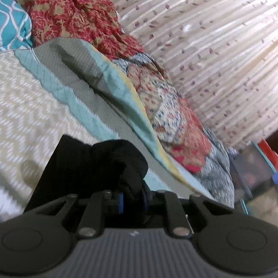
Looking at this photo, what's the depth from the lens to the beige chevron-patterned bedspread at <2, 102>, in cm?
24.3 cm
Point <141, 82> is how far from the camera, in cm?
71.3 cm
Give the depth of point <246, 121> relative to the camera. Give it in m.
1.290 m
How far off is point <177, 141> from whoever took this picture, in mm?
698 mm
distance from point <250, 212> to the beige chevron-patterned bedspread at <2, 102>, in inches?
55.2 in
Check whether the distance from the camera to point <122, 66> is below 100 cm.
yes
